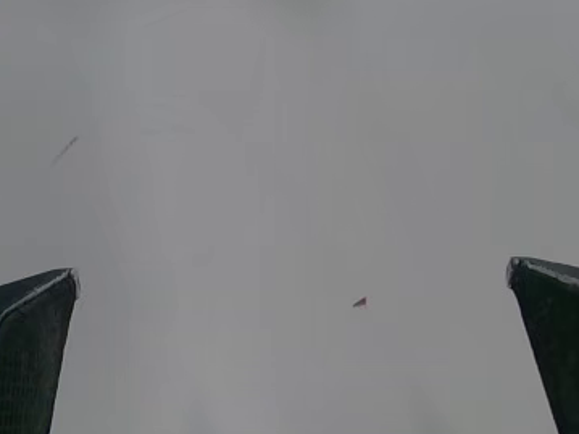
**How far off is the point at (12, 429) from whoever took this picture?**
~72 millimeters

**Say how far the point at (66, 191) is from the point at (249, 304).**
~96 millimeters

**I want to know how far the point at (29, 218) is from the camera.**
~264 millimeters

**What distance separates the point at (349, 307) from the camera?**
~258 millimeters

